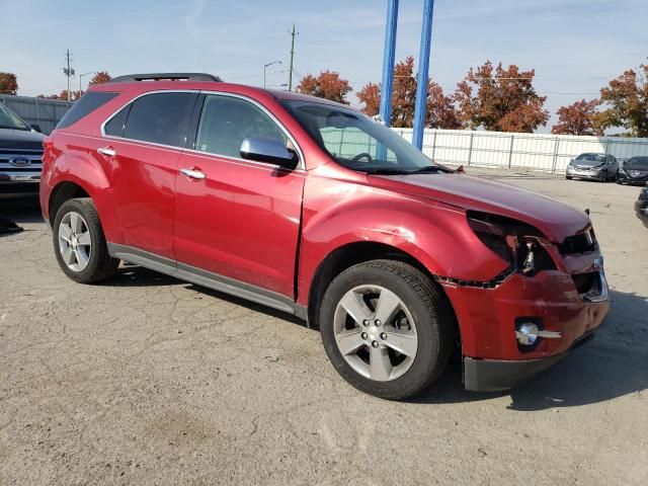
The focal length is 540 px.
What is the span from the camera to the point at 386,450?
8.32 ft

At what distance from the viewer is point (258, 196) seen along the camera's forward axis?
11.3ft

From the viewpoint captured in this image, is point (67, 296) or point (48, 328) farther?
point (67, 296)

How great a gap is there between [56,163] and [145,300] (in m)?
1.52

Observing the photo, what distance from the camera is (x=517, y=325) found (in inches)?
105

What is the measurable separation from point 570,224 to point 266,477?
2.09 m

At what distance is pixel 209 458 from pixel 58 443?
70 cm

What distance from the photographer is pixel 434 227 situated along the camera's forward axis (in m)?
2.78

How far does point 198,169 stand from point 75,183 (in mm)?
1639

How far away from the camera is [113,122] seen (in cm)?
449

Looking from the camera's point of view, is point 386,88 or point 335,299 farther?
point 386,88

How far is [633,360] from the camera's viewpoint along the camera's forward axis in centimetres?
373

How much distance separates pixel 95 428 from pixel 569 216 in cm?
280

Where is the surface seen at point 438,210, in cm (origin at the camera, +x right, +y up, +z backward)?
(61, 17, -284)

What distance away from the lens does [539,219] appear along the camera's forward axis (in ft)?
9.36

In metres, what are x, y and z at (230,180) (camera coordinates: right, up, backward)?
(-0.63, 0.42, -3.59)

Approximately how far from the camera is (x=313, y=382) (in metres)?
3.19

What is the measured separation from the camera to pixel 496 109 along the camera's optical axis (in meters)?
49.1

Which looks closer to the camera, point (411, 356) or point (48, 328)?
point (411, 356)

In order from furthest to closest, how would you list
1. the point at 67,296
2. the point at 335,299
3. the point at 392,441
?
the point at 67,296
the point at 335,299
the point at 392,441

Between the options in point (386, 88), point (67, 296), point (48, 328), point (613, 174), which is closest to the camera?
point (48, 328)

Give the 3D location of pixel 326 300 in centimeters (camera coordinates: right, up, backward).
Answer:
(1, -34, -315)

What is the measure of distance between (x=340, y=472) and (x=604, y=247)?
22.2 ft
